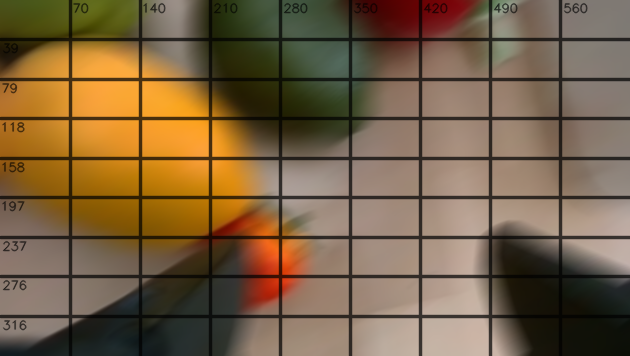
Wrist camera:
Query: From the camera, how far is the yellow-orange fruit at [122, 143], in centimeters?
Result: 11.9 centimetres
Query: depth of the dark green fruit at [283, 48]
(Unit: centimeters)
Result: 14.2 centimetres
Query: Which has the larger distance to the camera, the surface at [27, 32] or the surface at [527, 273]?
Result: the surface at [27, 32]
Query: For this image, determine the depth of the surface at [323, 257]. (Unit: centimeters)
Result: 18.0 centimetres
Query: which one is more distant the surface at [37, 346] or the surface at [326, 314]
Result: the surface at [326, 314]
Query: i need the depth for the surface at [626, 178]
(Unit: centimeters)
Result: 18.2 centimetres
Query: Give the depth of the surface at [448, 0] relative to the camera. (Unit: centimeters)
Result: 16.1 centimetres
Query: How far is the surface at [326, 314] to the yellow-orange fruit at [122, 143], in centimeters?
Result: 10.2 centimetres
